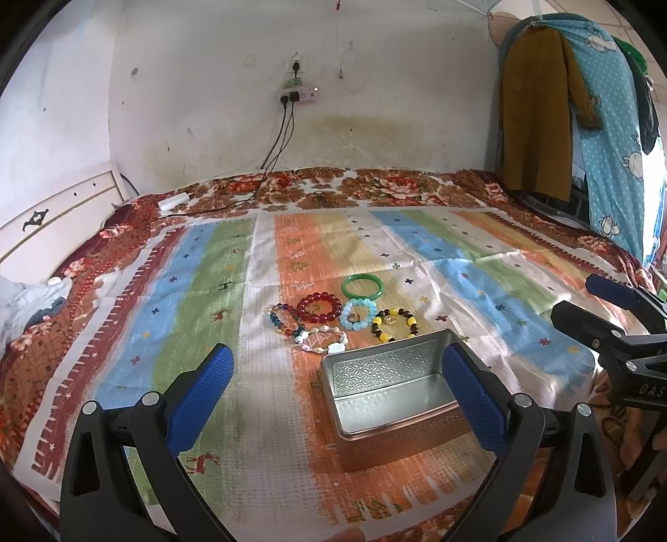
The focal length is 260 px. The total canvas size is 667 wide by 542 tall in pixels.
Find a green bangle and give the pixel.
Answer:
[362,286]

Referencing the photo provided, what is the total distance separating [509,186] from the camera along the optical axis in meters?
1.029

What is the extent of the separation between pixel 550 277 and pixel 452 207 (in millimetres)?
588

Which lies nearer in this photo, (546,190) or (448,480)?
(448,480)

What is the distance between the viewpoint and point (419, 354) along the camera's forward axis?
25.1 centimetres

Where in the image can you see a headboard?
(54,213)

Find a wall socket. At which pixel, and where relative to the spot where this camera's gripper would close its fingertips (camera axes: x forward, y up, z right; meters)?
(298, 94), offset (0.733, 0.788, -0.163)

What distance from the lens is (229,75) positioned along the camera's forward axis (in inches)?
31.03

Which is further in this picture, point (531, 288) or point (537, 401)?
point (531, 288)

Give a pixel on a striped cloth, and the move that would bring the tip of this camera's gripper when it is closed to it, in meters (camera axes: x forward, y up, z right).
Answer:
(200,267), offset (0.366, 0.052, -0.296)

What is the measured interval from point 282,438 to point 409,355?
0.152 meters

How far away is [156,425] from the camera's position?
0.164 ft

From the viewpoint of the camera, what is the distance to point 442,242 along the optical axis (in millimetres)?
623

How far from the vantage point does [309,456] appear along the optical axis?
0.616 feet

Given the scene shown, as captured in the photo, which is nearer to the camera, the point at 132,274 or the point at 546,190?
the point at 132,274

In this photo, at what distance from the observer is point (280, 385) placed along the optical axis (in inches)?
10.27

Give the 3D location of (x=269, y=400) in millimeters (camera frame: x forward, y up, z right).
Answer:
(241, -132, -72)

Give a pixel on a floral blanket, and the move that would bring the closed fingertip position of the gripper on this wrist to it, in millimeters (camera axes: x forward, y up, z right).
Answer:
(375, 188), offset (904, 405, 161)

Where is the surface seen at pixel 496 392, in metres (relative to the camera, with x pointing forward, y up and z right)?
(0.066, -0.039, 0.052)

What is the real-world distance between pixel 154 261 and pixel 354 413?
1.906 ft

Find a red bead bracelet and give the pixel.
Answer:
(320,307)

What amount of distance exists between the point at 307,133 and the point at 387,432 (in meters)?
1.148

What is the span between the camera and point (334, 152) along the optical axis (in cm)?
108.3
